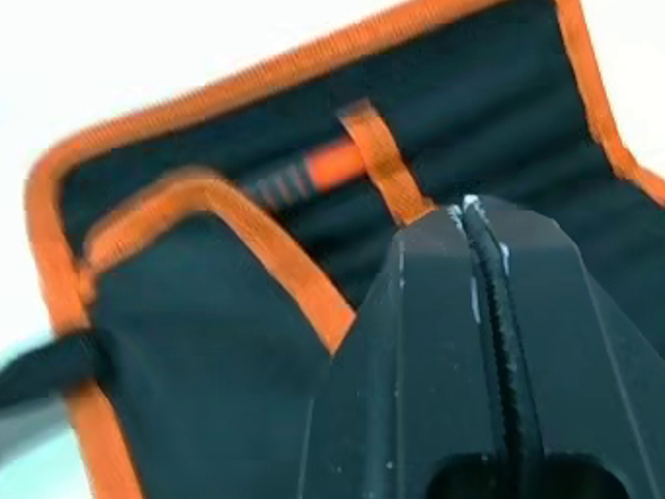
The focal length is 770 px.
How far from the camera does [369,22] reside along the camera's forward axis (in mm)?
211

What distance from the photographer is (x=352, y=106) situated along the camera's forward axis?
0.212m

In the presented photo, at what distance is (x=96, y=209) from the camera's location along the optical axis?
210 millimetres

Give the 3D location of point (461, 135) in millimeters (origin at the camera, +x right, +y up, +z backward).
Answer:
(36, 31, -211)

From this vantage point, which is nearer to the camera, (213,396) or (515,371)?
(515,371)

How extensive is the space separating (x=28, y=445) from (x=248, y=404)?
51mm

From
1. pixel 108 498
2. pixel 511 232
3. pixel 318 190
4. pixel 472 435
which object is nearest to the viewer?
pixel 472 435

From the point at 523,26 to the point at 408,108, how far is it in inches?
1.68

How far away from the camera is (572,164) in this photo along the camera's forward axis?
217mm

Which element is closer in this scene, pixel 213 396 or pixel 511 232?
pixel 511 232

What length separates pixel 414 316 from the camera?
68 millimetres

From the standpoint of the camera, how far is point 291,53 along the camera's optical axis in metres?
0.211

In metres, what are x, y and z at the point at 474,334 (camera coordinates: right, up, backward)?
(0.012, -0.007, -0.067)

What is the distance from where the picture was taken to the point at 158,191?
0.207 metres

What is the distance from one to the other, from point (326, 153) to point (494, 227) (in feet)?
0.428

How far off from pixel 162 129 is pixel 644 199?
132 mm

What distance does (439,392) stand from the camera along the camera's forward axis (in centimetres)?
6.2

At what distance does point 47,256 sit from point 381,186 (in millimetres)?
87

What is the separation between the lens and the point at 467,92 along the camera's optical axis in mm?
213

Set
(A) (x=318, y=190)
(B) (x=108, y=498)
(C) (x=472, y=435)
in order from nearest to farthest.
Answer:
(C) (x=472, y=435) < (B) (x=108, y=498) < (A) (x=318, y=190)

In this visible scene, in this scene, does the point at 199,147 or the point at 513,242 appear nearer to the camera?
the point at 513,242

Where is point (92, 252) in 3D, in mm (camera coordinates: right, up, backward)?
(-60, -1, -203)
